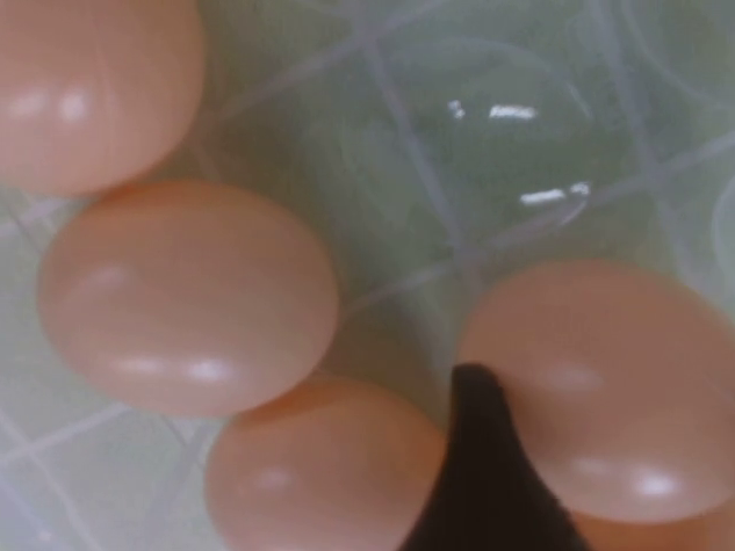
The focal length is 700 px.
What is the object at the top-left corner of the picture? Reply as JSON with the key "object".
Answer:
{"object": "egg"}
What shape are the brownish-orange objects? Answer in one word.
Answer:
Oval
If I'm looking through this camera, how far away is the egg at <600, 386>?
Answer:
11.7 centimeters.
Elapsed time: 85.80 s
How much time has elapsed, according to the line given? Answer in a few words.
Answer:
85.80 s
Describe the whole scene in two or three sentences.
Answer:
Several smooth, brownish-orange eggs lie on or in a pale green, glossy surface marked with lighter crossing lines. A dark, blurry finger-like part, probably the gripper's, reaches in from the bottom edge beside the egg on the right. Bright reflections shine on the eggs and on the surface near the top.
